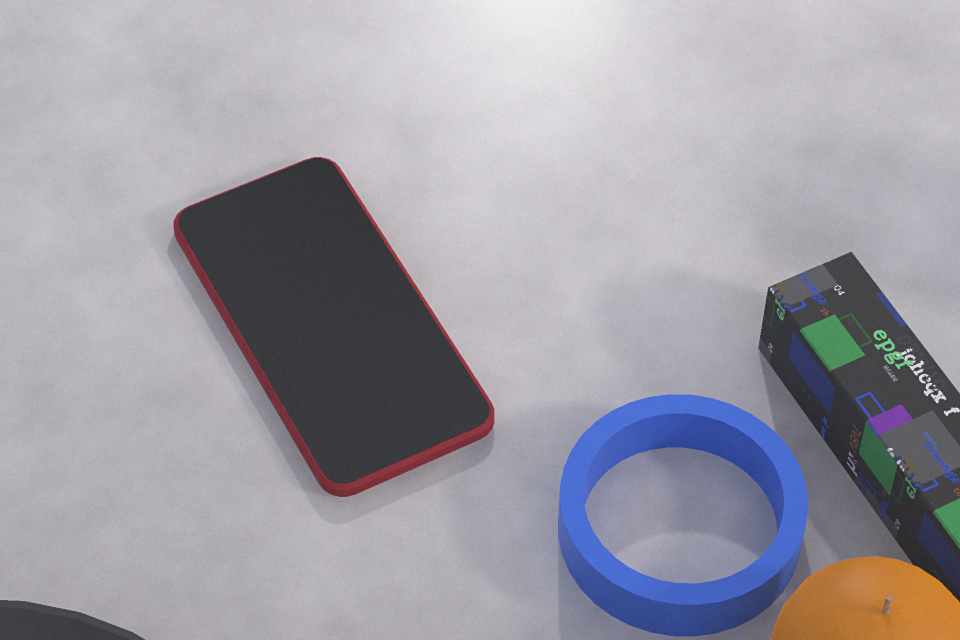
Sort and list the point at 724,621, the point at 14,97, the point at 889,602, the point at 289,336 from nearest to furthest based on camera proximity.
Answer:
the point at 889,602 < the point at 724,621 < the point at 289,336 < the point at 14,97

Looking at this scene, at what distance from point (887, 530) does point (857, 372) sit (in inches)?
2.49

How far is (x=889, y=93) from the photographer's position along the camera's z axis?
1121 mm

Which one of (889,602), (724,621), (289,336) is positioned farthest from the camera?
(289,336)

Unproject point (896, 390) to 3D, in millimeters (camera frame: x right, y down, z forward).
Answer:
(159, 27, 976)

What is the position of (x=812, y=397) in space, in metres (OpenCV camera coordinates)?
(0.131, 0.030, 1.007)

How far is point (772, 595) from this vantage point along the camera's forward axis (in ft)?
3.16

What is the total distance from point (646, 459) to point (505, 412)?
60 millimetres

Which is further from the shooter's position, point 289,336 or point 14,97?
point 14,97

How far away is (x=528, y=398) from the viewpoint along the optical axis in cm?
102.5

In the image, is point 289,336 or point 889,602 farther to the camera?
point 289,336

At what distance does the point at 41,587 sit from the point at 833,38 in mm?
430

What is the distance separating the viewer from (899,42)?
3.738 ft

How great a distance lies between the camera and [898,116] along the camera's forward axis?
111.4 centimetres

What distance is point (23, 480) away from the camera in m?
1.00

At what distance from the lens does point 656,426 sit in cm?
99.8

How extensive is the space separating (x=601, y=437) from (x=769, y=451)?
0.07 meters

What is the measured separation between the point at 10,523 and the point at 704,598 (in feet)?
0.88

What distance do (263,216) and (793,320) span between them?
0.23 meters

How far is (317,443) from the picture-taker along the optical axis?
1.00 m

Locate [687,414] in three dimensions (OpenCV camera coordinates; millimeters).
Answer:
(80, 37, 992)

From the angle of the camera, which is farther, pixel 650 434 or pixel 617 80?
pixel 617 80

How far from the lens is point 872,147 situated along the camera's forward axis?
1.10 meters
